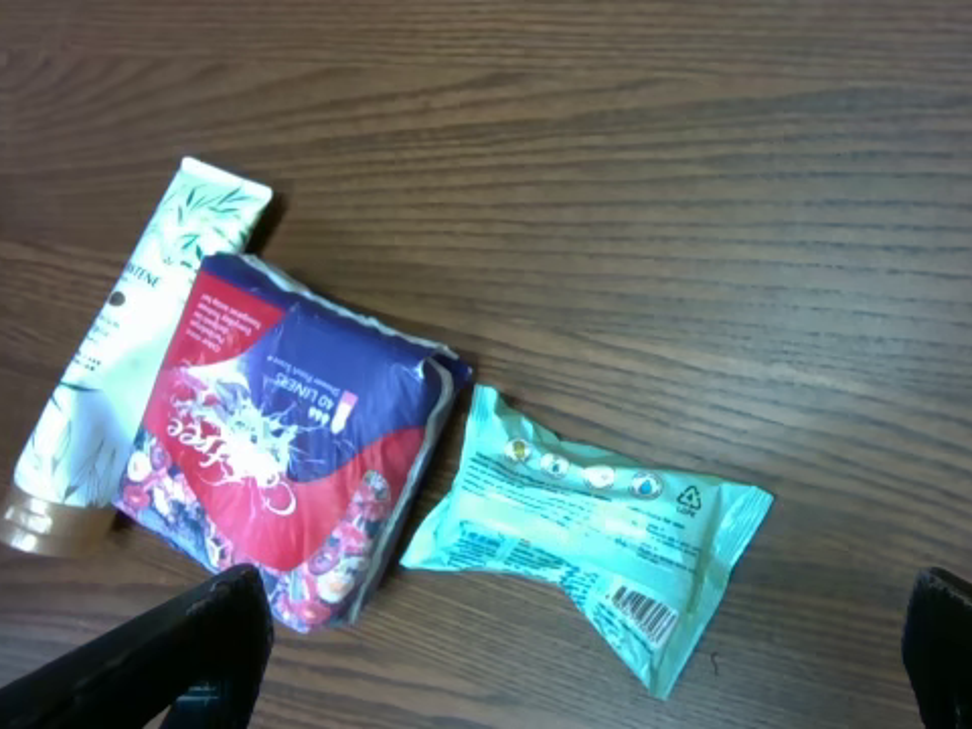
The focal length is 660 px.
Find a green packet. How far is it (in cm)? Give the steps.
Location: (582, 519)
Opposite edges: (460, 463), (720, 599)
Span in pixels = √((720 − 460)² + (599 − 463)²) = 293 px
True span ≈ 11.5 cm
Distance = focal length × true span / span in pixels = 660 × 11.5 / 293 = 25.9 cm
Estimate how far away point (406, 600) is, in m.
0.305
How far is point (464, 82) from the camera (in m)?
0.326
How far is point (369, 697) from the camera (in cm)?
30.5
